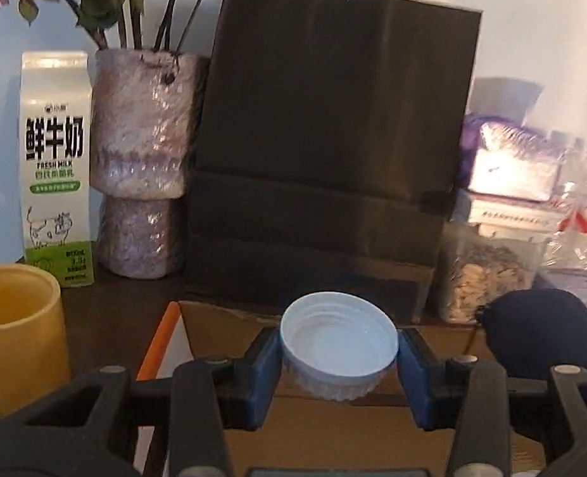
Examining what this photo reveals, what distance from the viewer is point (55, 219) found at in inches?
16.62

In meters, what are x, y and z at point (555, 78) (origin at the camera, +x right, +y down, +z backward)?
(0.330, -0.205, -0.511)

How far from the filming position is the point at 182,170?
18.49 inches

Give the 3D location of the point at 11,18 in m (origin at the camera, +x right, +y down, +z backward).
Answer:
(-0.397, -0.293, -0.514)

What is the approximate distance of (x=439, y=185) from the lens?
0.44m

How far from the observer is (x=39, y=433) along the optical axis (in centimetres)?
6.7

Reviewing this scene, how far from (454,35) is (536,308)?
30.5 cm

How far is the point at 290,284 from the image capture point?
0.49 m

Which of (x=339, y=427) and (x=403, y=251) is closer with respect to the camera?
(x=339, y=427)

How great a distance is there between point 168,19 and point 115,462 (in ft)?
1.39

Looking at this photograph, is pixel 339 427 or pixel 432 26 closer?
pixel 339 427

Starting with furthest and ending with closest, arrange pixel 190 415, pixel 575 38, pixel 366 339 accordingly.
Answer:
pixel 575 38 → pixel 366 339 → pixel 190 415

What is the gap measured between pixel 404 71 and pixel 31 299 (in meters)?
0.38

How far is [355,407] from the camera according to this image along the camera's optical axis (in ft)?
1.12

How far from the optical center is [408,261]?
472 mm

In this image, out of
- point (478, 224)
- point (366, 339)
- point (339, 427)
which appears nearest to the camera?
point (366, 339)

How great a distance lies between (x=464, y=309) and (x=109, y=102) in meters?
0.42

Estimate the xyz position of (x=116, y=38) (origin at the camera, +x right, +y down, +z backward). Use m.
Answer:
(-0.192, -0.209, -0.446)

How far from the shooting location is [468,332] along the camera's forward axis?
0.33 meters

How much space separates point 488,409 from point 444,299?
43.0cm

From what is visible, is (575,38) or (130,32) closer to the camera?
(130,32)

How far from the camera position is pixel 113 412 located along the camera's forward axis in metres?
0.08

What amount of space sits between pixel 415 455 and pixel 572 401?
0.25 meters
